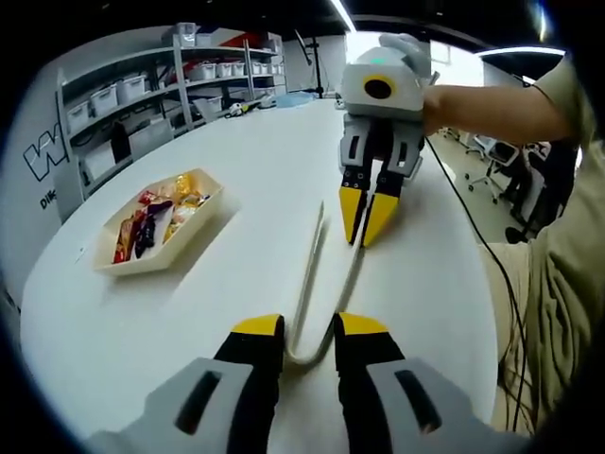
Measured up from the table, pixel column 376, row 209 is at 0.030 metres.
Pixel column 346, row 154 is 0.062 metres above the table.
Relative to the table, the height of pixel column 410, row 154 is 0.070 metres.
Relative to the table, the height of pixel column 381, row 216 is 0.026 metres.
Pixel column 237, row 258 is 0.000 metres above the table.
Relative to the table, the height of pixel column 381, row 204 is 0.034 metres.
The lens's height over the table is 0.129 metres.
